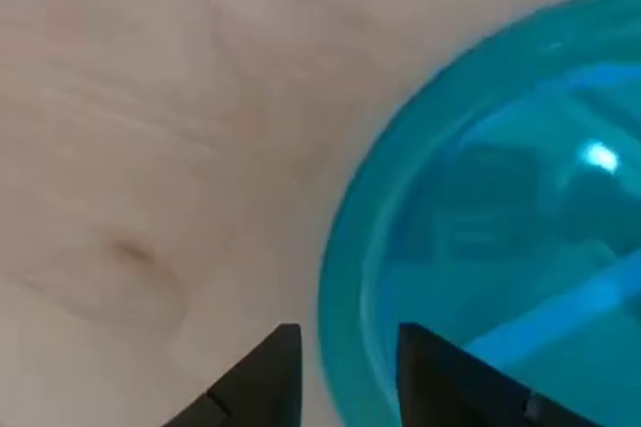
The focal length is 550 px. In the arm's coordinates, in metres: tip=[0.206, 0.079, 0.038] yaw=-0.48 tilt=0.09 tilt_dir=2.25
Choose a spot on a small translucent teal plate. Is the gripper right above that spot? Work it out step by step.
Small translucent teal plate: pixel (584, 220)
Spot straight below the gripper: (344, 269)
Gap right in the image ~ 0.060 m
Gap up in the image ~ 0.015 m
Image right, in the arm's axes = (cos(yaw), sin(yaw)) = (cos(-0.48), sin(-0.48)) = (0.887, -0.462)
Image up, in the arm's axes = (-sin(yaw), cos(yaw)) = (0.462, 0.887)
Move = gap right * image right + gap up * image up = 0.060 * (0.887, -0.462) + 0.015 * (0.462, 0.887) = (0.060, -0.014) m
Target = tip + move = (0.206, 0.079) + (0.060, -0.014) = (0.266, 0.065) m
Distance to move = sqrt(0.060**2 + (-0.014)**2) = 0.062 m
Lined up (within 0.02 m)? 0.062 >= 0.02, so no
